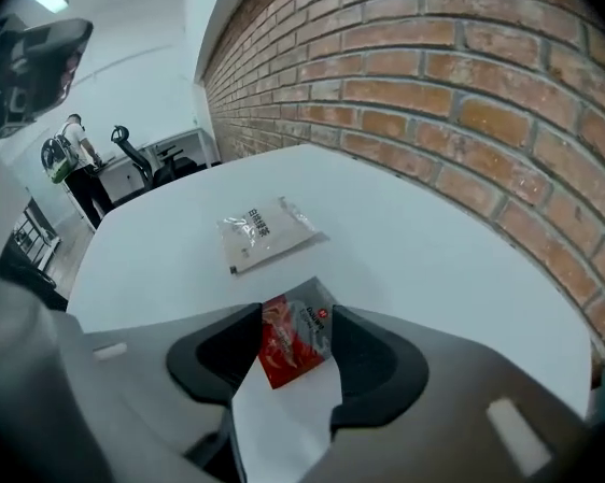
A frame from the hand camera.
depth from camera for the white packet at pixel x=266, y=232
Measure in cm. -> 17.1
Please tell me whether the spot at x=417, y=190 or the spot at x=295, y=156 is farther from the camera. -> spot at x=295, y=156
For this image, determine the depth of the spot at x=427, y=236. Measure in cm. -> 18.1
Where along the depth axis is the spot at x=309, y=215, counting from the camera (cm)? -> 20.3
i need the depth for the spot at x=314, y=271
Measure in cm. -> 14.9
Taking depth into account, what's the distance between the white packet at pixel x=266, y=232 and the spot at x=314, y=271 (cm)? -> 6.6
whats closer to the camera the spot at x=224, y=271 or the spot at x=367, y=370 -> spot at x=367, y=370
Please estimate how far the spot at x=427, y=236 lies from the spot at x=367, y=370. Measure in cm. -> 18.7
